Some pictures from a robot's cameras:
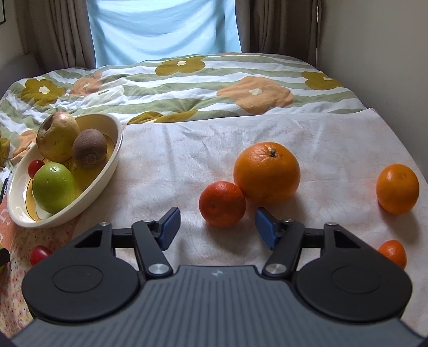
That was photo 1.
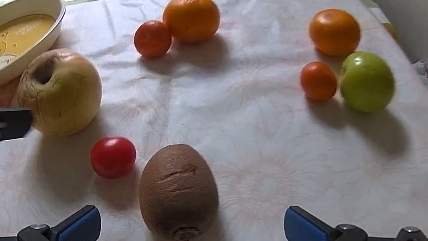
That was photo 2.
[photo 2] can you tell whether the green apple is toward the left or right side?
right

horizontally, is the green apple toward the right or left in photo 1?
left

